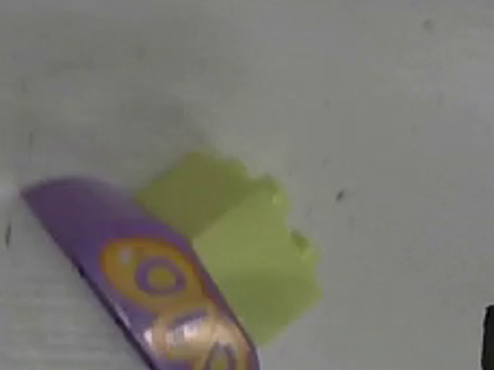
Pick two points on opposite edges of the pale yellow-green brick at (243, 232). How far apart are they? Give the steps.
True size ≈ 4.4 cm
Edge pixels: (182, 159), (307, 309)
Apparent size = sqrt((307 - 182)^2 + (309 - 159)^2) = 195 px
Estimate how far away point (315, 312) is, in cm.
22.6
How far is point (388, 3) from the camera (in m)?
0.208
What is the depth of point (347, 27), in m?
0.204
